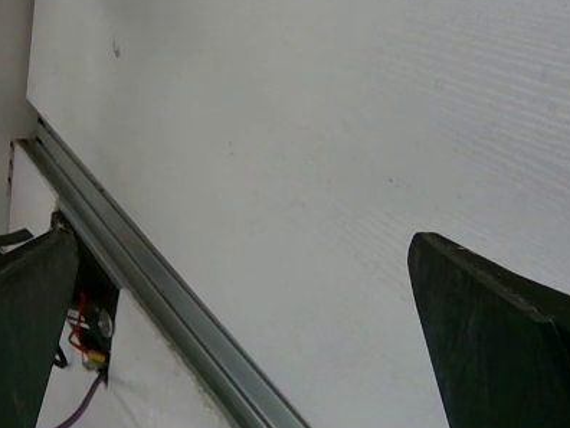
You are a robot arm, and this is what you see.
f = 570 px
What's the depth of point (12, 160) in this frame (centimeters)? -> ~81.2 cm
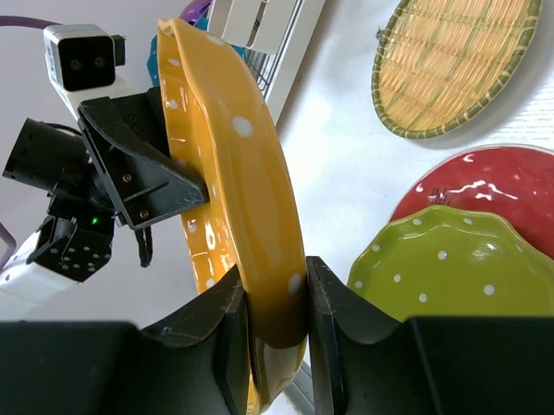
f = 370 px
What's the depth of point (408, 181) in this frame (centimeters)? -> ~37.1 cm
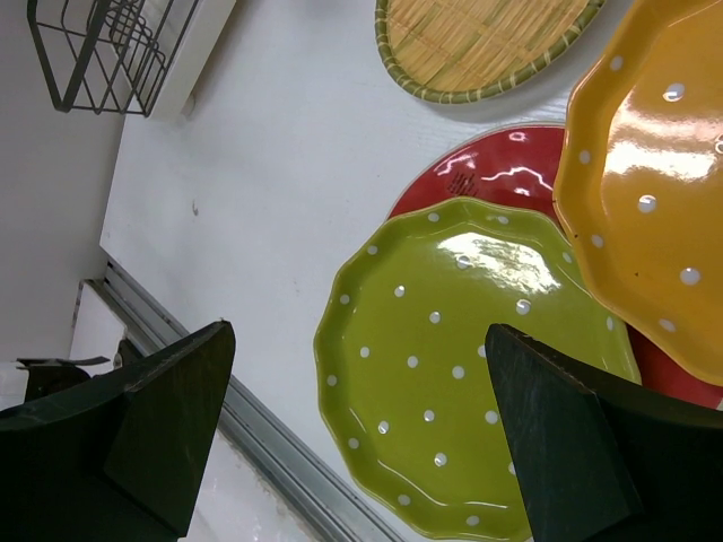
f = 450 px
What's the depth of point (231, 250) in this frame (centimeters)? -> ~48.9 cm
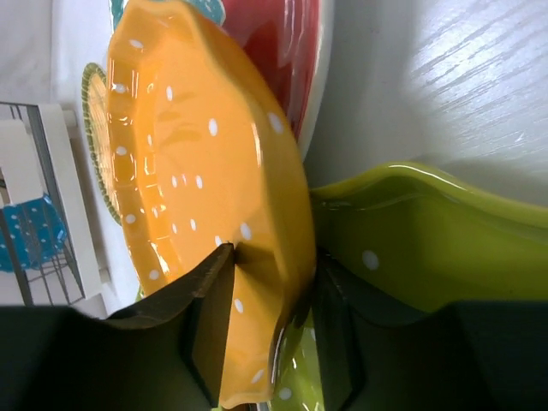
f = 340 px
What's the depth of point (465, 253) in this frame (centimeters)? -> ~9.8 cm
